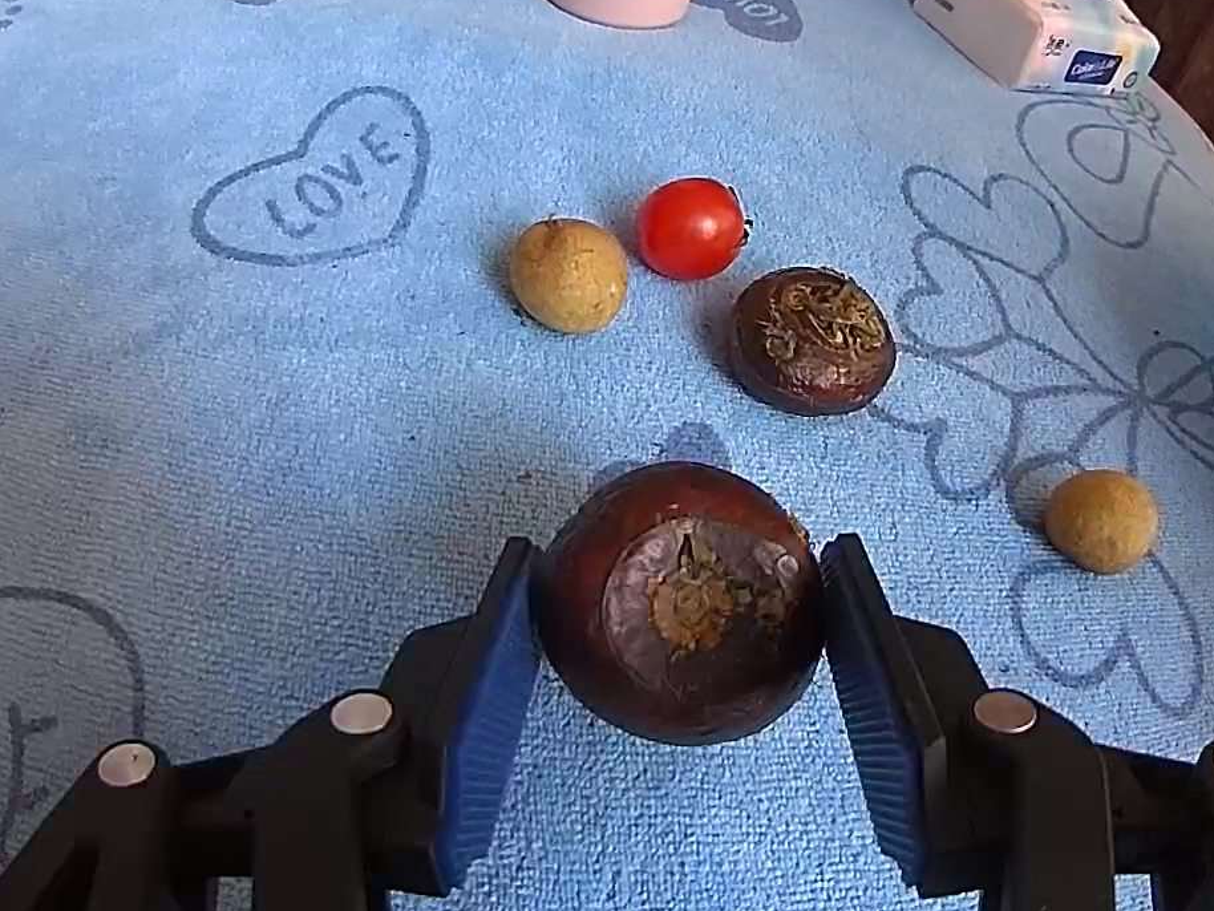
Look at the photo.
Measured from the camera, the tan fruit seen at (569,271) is 18 cm away.
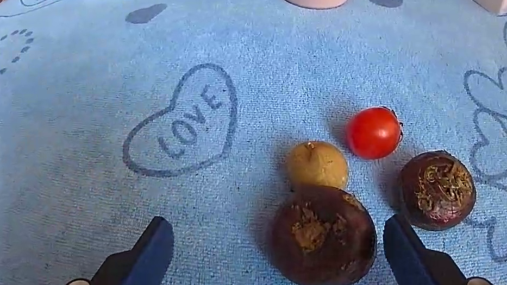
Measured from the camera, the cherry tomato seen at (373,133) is 15 cm away.
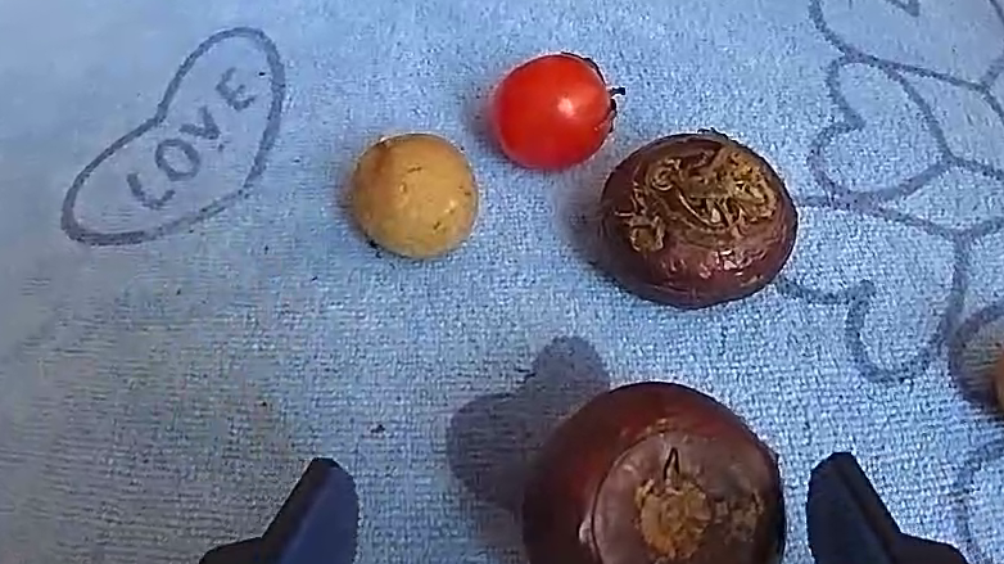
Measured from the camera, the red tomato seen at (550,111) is 17 cm away.
